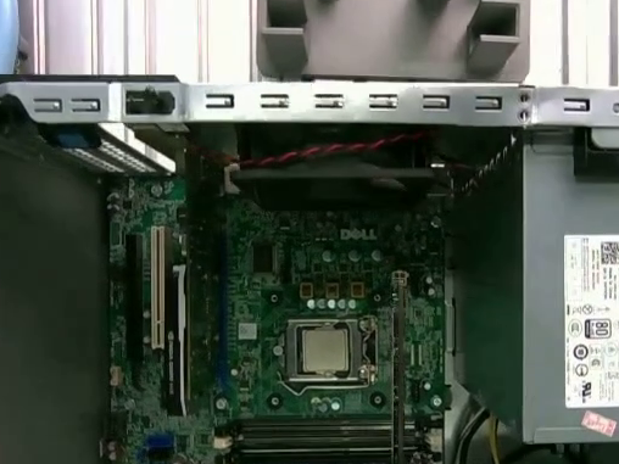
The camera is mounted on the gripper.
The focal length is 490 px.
**Question:** What's the depth to the CPU socket at (x=329, y=352)?
**Answer:** That's 349 mm.

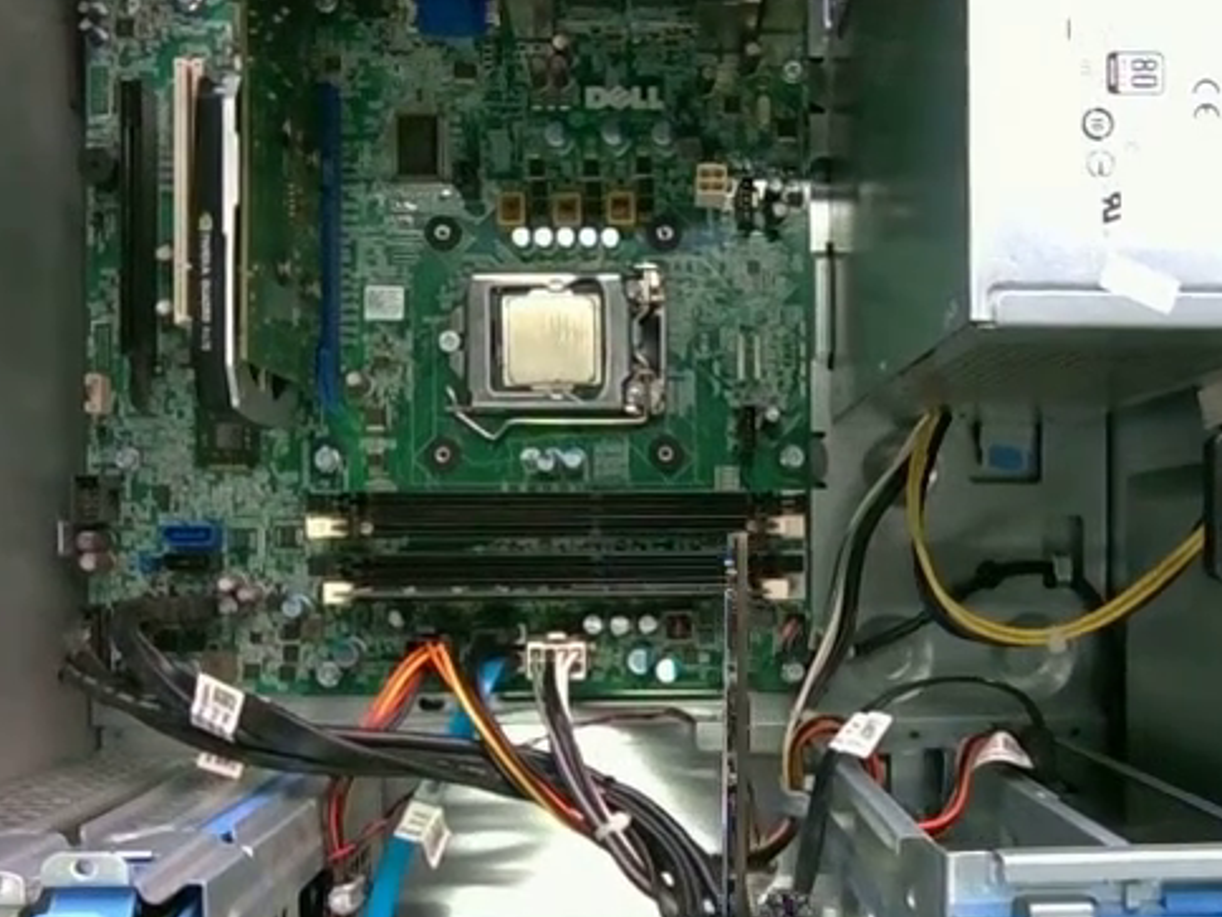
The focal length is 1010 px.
**Question:** What's the depth to the CPU socket at (x=561, y=347)?
**Answer:** That's 333 mm.

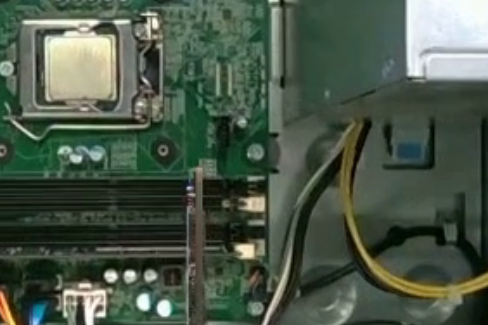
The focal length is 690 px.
**Question:** What's the depth to the CPU socket at (x=90, y=71)?
**Answer:** That's 313 mm.

